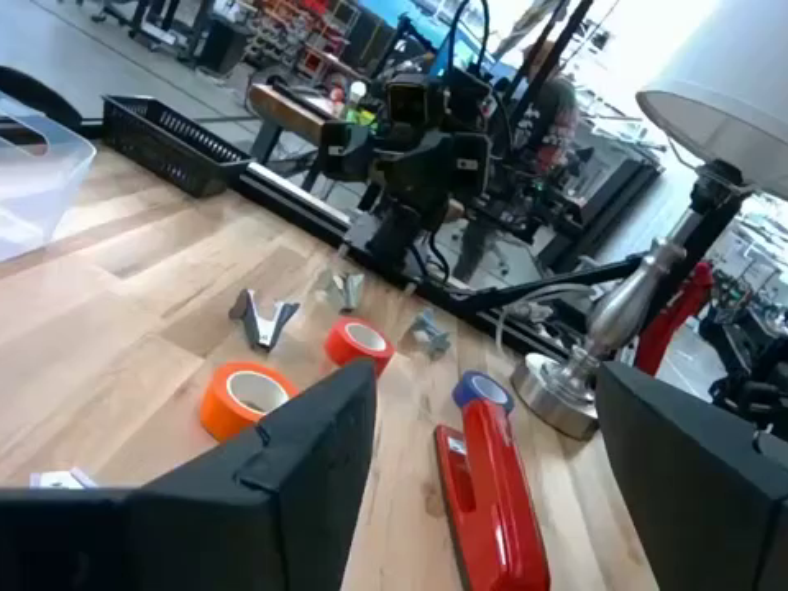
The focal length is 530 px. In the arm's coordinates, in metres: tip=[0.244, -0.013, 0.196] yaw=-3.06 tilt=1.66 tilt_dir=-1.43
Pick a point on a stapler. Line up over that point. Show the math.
Stapler: pixel (490, 491)
Spot straight below the gripper: below the picture
Gap right in the picture: about 0.111 m
Gap up in the picture: about 0.231 m
Picture right, in the arm's axes = (cos(yaw), sin(yaw)) = (cos(-3.06), sin(-3.06)) = (-0.997, -0.082)
Picture up, in the arm's axes = (-sin(yaw), cos(yaw)) = (0.082, -0.997)
Move = gap right * picture right + gap up * picture up = 0.111 * (-0.997, -0.082) + 0.231 * (0.082, -0.997) = (-0.092, -0.239) m
Target = tip + move = (0.244, -0.013) + (-0.092, -0.239) = (0.152, -0.252) m
Distance to move = sqrt((-0.092)^2 + (-0.239)^2) = 0.256 m
Lined up already (within 0.02 m)? 0.256 >= 0.02, so no
